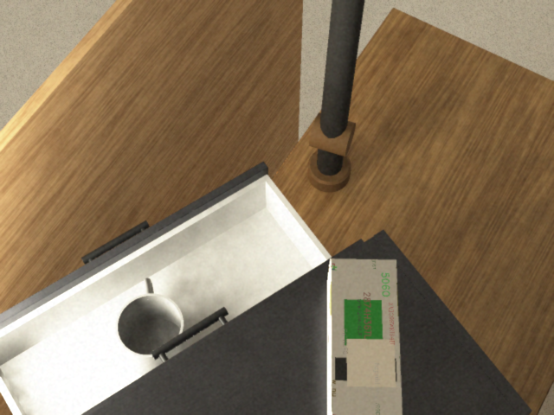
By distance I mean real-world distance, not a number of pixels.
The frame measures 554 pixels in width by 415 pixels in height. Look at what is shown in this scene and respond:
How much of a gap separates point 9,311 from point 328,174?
644mm

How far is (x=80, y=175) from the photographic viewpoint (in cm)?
149.6

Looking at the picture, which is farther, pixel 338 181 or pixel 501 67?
pixel 501 67

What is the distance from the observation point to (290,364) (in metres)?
1.031

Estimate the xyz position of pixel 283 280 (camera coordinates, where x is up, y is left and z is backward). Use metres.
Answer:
(-0.102, -0.009, -1.324)

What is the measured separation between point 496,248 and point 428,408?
66.4cm

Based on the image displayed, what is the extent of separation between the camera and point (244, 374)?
1025mm

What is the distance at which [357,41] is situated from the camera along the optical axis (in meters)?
1.357

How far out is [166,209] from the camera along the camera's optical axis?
1.902 meters

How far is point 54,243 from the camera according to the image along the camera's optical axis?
5.004ft

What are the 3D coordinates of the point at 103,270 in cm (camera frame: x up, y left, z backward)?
(-8.3, 22.9, -124.8)

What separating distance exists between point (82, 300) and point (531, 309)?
29.44 inches

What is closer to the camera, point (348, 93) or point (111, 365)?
point (111, 365)

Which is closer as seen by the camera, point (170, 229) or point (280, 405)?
point (280, 405)

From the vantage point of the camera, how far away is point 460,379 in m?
1.023

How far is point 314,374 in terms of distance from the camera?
102.5cm

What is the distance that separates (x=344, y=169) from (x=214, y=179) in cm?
49.0
